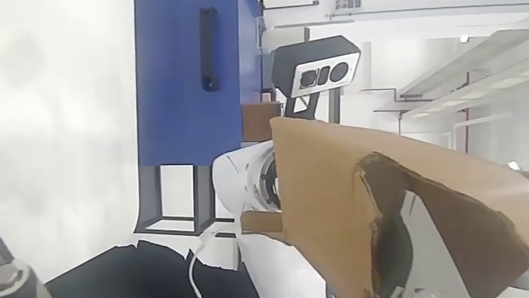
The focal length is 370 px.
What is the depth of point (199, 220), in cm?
194.9
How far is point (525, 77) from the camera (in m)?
5.21
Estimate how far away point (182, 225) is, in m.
2.27
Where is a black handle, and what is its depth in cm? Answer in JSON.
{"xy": [207, 16], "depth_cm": 62.7}
